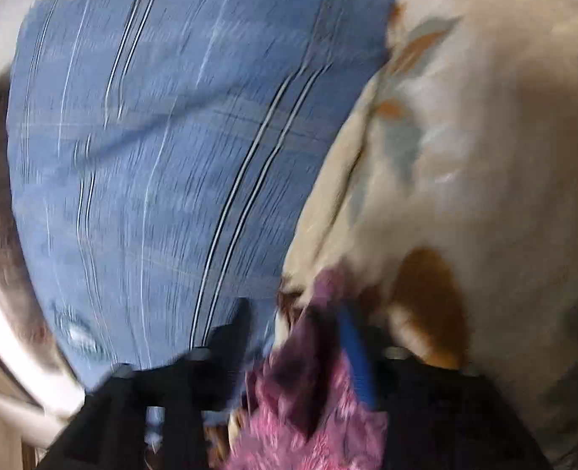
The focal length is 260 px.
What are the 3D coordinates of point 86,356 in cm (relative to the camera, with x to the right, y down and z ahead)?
(-39.5, 23.5, 34.9)

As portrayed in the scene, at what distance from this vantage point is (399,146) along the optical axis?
14.2cm

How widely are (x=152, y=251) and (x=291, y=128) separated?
0.546 ft

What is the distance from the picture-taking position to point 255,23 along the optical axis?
0.417 ft

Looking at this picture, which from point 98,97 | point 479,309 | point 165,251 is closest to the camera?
point 479,309

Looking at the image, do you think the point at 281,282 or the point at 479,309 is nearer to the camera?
the point at 479,309

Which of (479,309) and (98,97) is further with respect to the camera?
(98,97)

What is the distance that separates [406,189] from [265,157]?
10.0 cm

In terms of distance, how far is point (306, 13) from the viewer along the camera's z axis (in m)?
0.125

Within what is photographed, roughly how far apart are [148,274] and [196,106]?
172mm

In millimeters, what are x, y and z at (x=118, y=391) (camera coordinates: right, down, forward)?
(-49, 45, 53)

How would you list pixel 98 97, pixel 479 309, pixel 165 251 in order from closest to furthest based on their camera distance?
1. pixel 479 309
2. pixel 98 97
3. pixel 165 251

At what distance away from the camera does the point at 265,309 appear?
269 mm

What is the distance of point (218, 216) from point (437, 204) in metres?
0.160

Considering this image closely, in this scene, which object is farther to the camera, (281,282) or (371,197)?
(281,282)

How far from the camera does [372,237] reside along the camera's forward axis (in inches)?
6.26

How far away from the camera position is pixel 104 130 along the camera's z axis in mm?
160

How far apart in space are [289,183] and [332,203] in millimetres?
36

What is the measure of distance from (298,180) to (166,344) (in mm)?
276

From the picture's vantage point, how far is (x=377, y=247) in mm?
153

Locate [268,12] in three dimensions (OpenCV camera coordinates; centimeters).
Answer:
(-1.4, -14.5, 12.3)

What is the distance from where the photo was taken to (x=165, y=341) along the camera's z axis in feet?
0.974

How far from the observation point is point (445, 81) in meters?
0.103
